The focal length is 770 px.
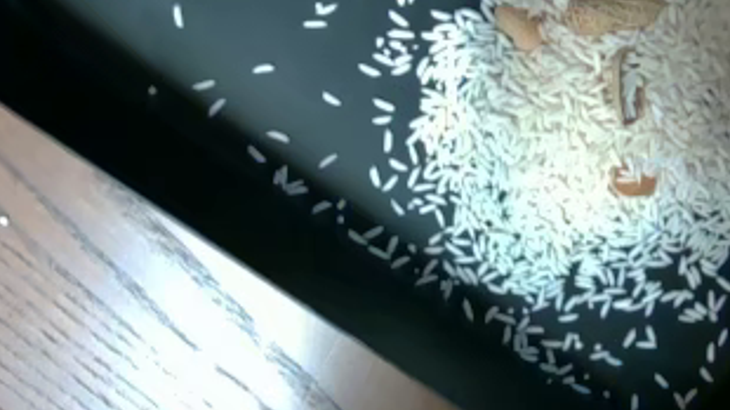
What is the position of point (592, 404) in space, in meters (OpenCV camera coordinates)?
(0.074, 0.065, 0.241)

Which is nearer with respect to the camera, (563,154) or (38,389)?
(563,154)

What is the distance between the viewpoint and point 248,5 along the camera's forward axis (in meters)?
0.223

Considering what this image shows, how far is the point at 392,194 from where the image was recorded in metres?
0.232

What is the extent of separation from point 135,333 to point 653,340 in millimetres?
165

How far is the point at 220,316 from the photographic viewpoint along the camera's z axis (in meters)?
0.251

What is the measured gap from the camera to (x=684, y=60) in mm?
211

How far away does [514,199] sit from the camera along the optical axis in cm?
22.7

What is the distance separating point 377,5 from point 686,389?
0.511 ft

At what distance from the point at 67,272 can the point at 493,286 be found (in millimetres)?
133

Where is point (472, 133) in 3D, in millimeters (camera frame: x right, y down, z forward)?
(32, -21, 224)

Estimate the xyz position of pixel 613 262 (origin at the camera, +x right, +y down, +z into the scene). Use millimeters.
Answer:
(77, 18, 230)

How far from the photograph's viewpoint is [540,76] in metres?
0.216

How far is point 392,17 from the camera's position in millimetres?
219

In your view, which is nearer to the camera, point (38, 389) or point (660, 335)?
point (660, 335)

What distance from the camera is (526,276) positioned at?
23.4cm

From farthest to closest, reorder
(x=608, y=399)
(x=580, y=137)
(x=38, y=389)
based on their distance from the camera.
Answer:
(x=38, y=389), (x=608, y=399), (x=580, y=137)

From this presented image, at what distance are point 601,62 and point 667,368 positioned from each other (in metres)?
0.102

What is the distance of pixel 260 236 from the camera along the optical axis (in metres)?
0.219

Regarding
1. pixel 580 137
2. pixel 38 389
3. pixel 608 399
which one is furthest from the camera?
pixel 38 389

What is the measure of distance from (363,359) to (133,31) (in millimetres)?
120

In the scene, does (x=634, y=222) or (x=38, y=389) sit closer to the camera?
(x=634, y=222)

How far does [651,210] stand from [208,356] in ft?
0.484
